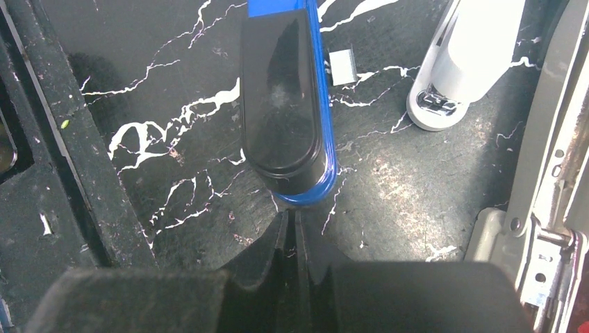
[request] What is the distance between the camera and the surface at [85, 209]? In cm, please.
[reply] Its depth is about 18.5 cm.
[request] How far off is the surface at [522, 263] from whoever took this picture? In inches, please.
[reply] The depth is 4.4 in.
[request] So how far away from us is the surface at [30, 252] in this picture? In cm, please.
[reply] I'd estimate 17.7 cm.
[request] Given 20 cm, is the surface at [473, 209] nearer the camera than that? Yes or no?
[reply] Yes.
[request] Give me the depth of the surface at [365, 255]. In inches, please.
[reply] Maybe 5.8 in.
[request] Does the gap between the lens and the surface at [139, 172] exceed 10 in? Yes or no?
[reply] No.
